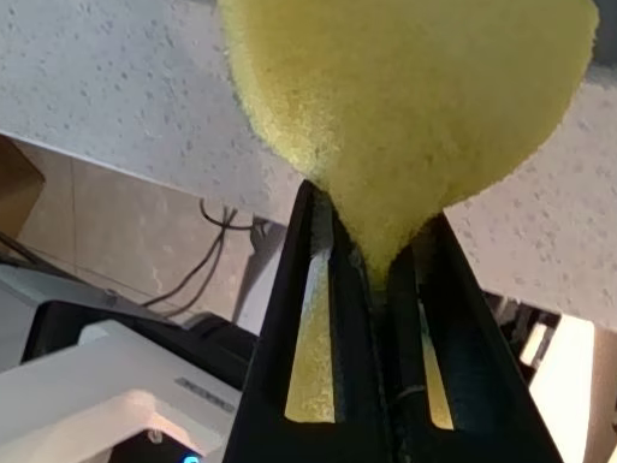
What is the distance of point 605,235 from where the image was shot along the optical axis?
0.309 metres

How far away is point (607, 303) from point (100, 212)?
4.671 ft

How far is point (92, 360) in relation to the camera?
438 mm

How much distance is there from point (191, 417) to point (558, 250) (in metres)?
0.216

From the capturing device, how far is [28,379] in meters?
0.392

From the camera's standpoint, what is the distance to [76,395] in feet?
1.299

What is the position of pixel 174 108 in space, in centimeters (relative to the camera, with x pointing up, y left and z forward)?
(6.0, 6.6, 38.1)

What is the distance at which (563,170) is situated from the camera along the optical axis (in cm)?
30.7

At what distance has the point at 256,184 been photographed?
1.220ft

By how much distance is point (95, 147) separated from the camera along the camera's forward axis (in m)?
0.414

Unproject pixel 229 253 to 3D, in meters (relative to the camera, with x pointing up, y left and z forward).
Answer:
(-0.040, 0.151, 1.470)

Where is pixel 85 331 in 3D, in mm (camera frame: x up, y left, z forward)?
(-62, 140, 486)

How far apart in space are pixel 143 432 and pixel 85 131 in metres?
0.192

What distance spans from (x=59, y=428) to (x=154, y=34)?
0.194 meters

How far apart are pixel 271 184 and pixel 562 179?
0.427 feet

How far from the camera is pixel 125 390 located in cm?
42.3

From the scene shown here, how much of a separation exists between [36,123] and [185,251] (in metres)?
1.129

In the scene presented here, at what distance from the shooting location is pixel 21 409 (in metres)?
0.363
